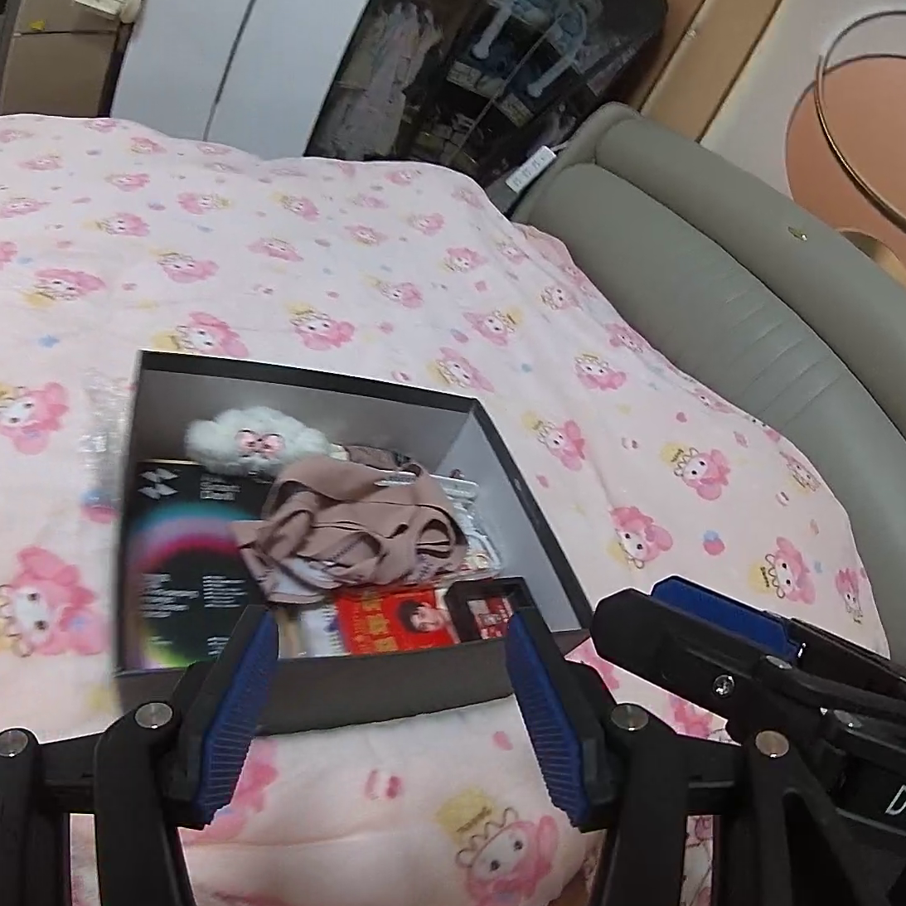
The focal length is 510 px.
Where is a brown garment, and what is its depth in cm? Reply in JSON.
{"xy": [331, 528], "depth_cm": 34.5}
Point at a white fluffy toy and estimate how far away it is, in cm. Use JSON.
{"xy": [258, 438], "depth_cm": 36.4}
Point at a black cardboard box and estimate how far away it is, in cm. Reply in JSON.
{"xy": [447, 431], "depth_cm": 47.3}
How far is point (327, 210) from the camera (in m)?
0.898
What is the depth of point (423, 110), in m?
1.612
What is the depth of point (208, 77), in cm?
129.2
